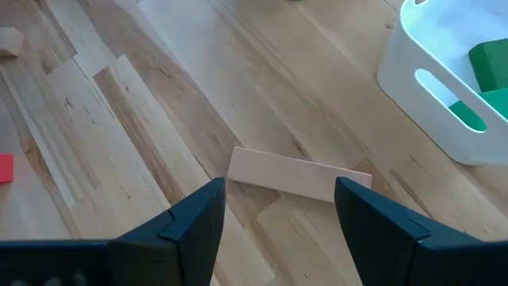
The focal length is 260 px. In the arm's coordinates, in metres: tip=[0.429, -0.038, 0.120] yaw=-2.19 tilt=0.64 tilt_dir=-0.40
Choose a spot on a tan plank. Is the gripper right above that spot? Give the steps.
Tan plank: pixel (284, 174)
Going straight down, the gripper lands at: (294, 201)
Offset right in the picture ≈ -0.007 m
Offset up in the picture ≈ 0.024 m
Picture right, in the arm's axes = (cos(yaw), sin(yaw)) = (cos(-2.19), sin(-2.19)) = (-0.580, -0.814)
Picture up, in the arm's axes = (-sin(yaw), cos(yaw)) = (0.814, -0.580)
Move = offset right · picture right + offset up · picture up = -0.007 · (-0.580, -0.814) + 0.024 · (0.814, -0.580) = (0.024, -0.008) m
Target = tip + move = (0.429, -0.038) + (0.024, -0.008) = (0.453, -0.046) m
Length of the move = √(0.024² + (-0.008)²) = 0.025 m
Lined up (within 0.02 m)? 0.025 ≥ 0.02, so no
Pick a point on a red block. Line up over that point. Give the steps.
Red block: pixel (5, 157)
Going straight down, the gripper lands at: (294, 201)
Offset right in the picture ≈ -0.297 m
Offset up in the picture ≈ 0.044 m
Picture right, in the arm's axes = (cos(yaw), sin(yaw)) = (cos(-2.19), sin(-2.19)) = (-0.580, -0.814)
Picture up, in the arm's axes = (-sin(yaw), cos(yaw)) = (0.814, -0.580)
Move = offset right · picture right + offset up · picture up = -0.297 · (-0.580, -0.814) + 0.044 · (0.814, -0.580) = (0.208, 0.216) m
Target = tip + move = (0.429, -0.038) + (0.208, 0.216) = (0.637, 0.178) m
Length of the move = √(0.208² + 0.216²) = 0.300 m
Lined up before the move (within 0.02 m)? 0.300 ≥ 0.02, so no
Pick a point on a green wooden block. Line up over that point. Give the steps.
Green wooden block: pixel (489, 52)
Going straight down, the gripper lands at: (294, 201)
Offset right in the picture ≈ 0.171 m
Offset up in the picture ≈ 0.125 m
Picture right, in the arm's axes = (cos(yaw), sin(yaw)) = (cos(-2.19), sin(-2.19)) = (-0.580, -0.814)
Picture up, in the arm's axes = (-sin(yaw), cos(yaw)) = (0.814, -0.580)
Move = offset right · picture right + offset up · picture up = 0.171 · (-0.580, -0.814) + 0.125 · (0.814, -0.580) = (0.003, -0.212) m
Target = tip + move = (0.429, -0.038) + (0.003, -0.212) = (0.432, -0.250) m
Length of the move = √(0.003² + (-0.212)²) = 0.212 m
Lined up before the move (within 0.02 m)? 0.212 ≥ 0.02, so no
